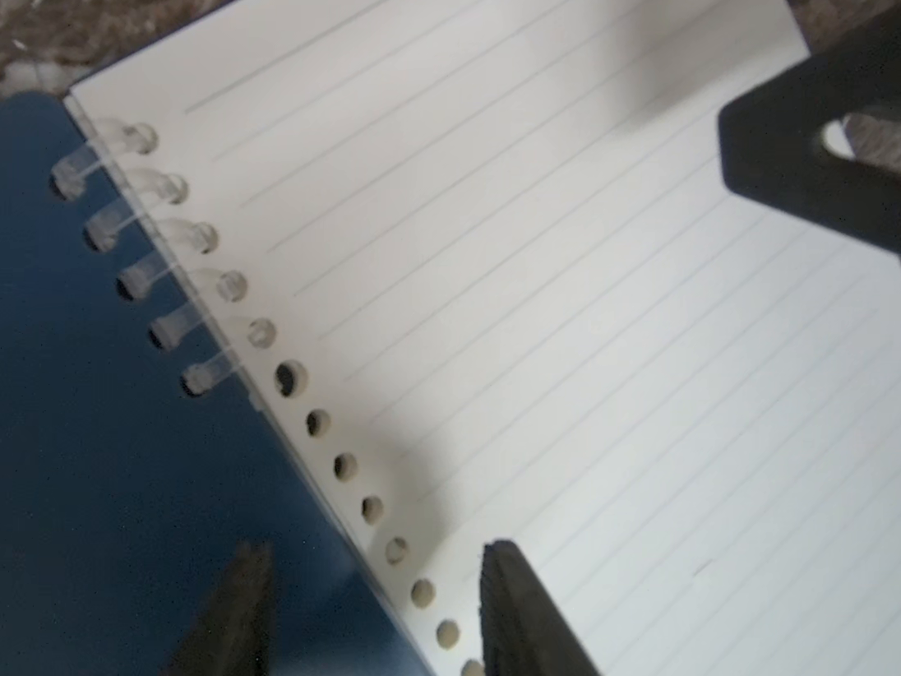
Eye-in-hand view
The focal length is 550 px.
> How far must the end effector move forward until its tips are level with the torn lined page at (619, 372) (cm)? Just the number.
3.7
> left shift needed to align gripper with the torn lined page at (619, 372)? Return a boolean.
False
